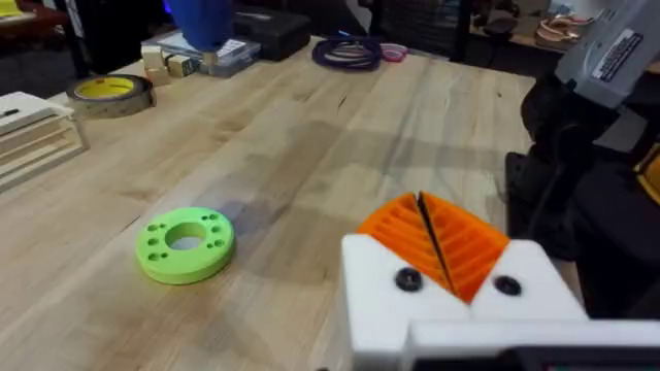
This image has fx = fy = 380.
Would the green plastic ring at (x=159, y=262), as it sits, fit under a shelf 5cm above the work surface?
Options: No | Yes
Yes
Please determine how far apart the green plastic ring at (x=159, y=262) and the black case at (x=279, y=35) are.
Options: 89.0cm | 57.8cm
57.8cm
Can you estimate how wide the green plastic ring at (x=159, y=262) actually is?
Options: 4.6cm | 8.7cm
8.7cm
